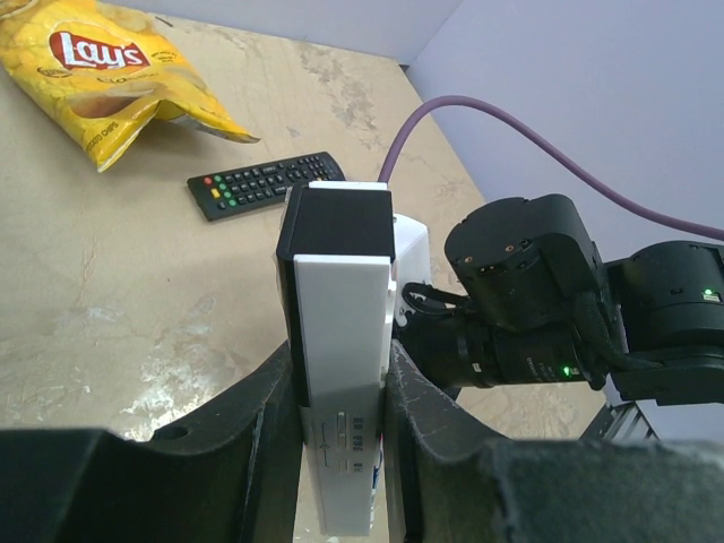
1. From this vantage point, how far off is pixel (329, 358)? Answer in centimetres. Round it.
Around 10 cm.
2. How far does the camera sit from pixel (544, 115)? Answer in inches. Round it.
Around 28 in.
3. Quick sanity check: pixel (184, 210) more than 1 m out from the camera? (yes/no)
no
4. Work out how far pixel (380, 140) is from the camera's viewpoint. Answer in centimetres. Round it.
67 cm, roughly.
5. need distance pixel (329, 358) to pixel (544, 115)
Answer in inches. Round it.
It comes to 29 in.
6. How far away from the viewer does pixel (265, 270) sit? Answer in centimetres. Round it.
Somewhere near 44 cm.
